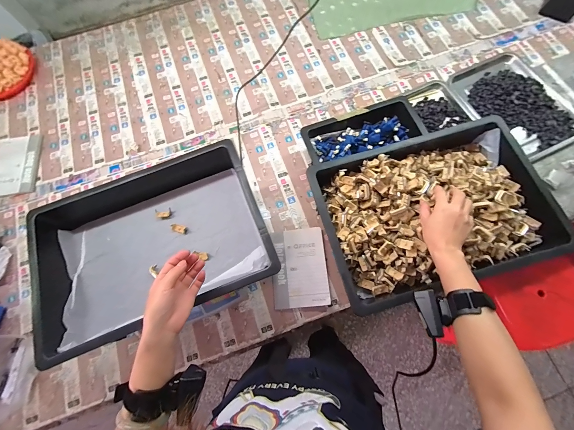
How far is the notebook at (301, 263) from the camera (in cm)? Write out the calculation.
Endpoints: (296, 229), (303, 307)
Real span: about 20.4 cm
Span in the image = sqrt((303 - 296)^2 + (307 - 229)^2) = 78 px
Focal length: about 250 px
Depth = focal length * real span / span in the image = 250 * 20.4 / 78 = 65.4 cm
